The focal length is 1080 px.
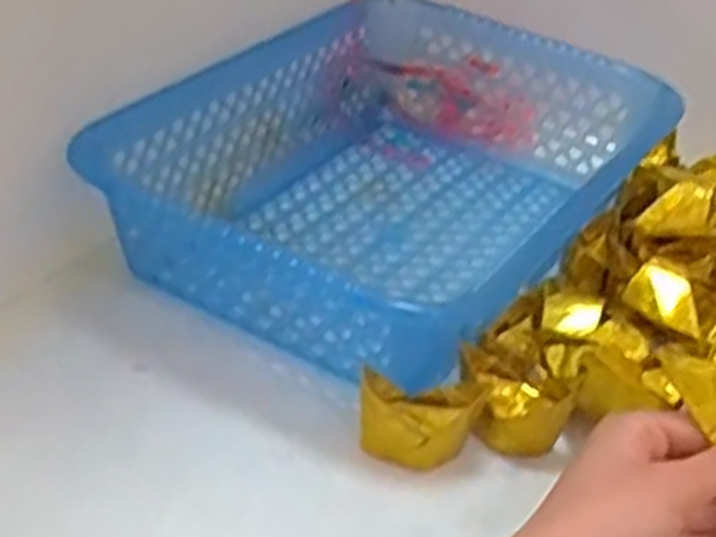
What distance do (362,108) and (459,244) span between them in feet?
0.552

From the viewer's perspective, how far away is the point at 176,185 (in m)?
0.622

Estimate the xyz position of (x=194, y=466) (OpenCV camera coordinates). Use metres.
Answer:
(-0.074, 0.089, 0.490)

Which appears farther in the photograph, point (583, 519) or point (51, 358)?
point (51, 358)

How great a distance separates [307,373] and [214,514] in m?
0.104

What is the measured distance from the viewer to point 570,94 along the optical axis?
0.719 metres

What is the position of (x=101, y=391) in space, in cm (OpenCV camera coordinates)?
(-12.3, 5.9, 52.2)

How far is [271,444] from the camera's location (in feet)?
1.667

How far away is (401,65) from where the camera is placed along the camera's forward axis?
77.9 centimetres

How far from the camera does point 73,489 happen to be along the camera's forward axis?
469mm

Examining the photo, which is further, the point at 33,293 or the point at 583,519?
the point at 33,293

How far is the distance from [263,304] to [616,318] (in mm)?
186

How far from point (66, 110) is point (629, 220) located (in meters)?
0.321

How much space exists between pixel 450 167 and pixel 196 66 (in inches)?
7.80

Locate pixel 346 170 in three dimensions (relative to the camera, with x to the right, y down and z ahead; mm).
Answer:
(-8, -65, 721)

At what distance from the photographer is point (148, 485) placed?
1.565 feet

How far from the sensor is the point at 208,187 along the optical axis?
646 mm

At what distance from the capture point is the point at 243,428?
1.684 ft

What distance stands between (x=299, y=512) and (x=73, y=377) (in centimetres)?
13.5

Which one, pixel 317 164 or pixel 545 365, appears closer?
pixel 545 365

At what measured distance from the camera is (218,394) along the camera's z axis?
0.530 meters

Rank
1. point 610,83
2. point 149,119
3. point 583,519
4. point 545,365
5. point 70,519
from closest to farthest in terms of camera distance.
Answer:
point 583,519 < point 70,519 < point 545,365 < point 149,119 < point 610,83

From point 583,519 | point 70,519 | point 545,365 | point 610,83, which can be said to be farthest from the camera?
point 610,83
